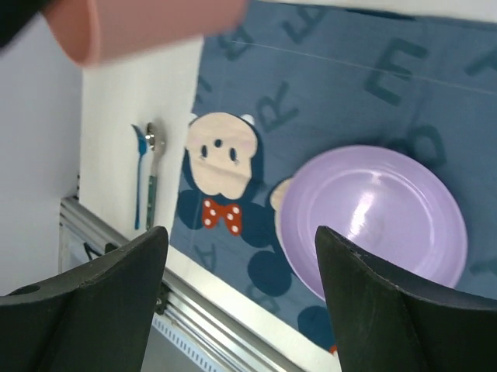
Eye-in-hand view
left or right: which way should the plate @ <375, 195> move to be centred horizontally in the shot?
left

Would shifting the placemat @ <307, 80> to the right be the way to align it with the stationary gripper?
no

